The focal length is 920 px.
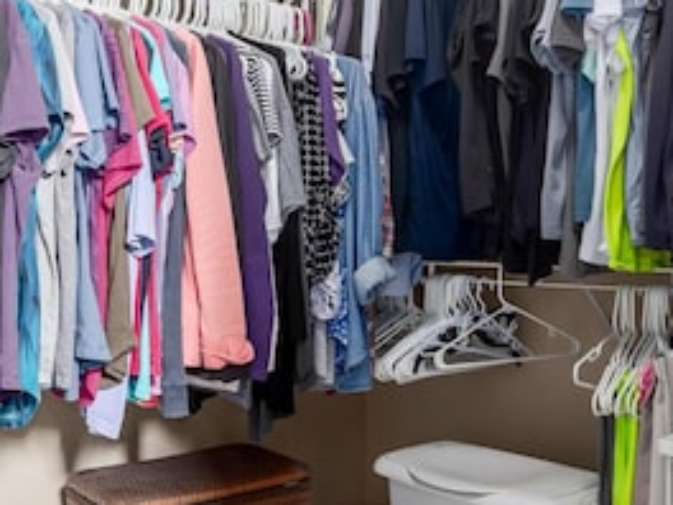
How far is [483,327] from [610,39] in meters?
0.81

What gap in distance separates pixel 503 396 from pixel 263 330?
3.06 ft

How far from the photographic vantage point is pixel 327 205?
214cm

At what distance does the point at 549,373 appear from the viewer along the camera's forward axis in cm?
254

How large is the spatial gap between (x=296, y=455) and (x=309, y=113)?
110cm

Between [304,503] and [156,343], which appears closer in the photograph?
[156,343]

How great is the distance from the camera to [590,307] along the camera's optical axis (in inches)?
98.0

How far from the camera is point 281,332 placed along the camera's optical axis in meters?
2.05

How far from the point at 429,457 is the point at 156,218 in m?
0.95

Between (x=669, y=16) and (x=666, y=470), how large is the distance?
2.77 feet

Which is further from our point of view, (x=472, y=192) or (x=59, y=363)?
(x=472, y=192)

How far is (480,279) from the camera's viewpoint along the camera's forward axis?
2.51 m

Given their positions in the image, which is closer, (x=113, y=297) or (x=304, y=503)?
(x=113, y=297)

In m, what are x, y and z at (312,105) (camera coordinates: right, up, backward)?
(-0.06, 0.34, -2.14)

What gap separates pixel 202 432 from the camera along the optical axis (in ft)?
8.05

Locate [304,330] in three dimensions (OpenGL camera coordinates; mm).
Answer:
(-76, -175, -2069)

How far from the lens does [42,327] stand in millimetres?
1687

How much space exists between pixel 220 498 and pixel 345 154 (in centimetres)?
85

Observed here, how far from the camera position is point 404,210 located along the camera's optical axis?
91.1 inches

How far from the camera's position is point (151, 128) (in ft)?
5.98

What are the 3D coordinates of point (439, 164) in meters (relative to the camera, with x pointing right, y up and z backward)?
(0.24, 0.21, -2.28)
